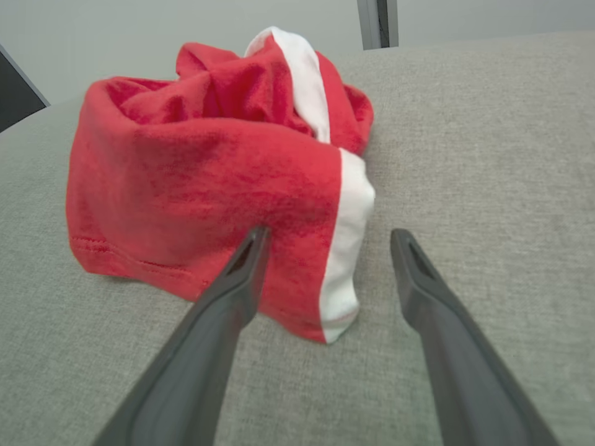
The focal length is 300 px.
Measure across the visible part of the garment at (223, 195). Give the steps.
Real size ≈ 14.2 cm
Endpoints: (192, 299), (275, 28)
Apparent size = √((275 - 192)² + (299 - 28)²) = 283 px
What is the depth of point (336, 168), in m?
0.094
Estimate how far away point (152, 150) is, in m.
0.099
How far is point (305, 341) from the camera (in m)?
0.113
